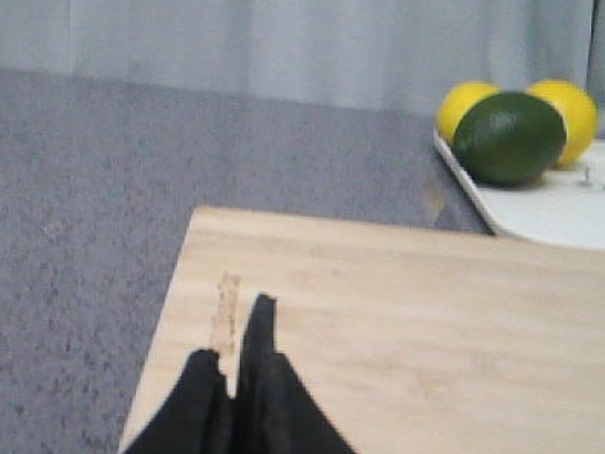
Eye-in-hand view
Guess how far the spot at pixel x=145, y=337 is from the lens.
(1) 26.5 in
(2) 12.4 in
(2) 12.4 in
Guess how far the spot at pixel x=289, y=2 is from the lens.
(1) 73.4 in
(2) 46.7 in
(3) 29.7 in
(3) 29.7 in
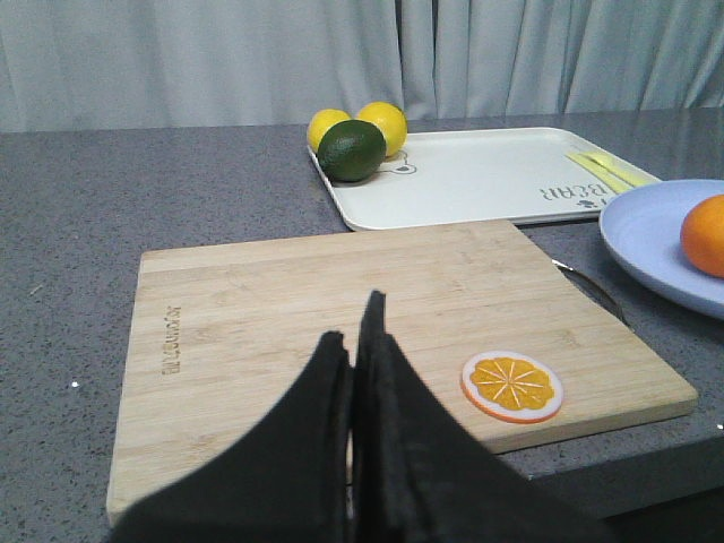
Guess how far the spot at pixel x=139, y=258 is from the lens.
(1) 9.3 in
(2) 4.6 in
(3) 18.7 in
(3) 18.7 in
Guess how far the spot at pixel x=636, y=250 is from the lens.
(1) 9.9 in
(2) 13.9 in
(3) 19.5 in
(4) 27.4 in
(3) 19.5 in
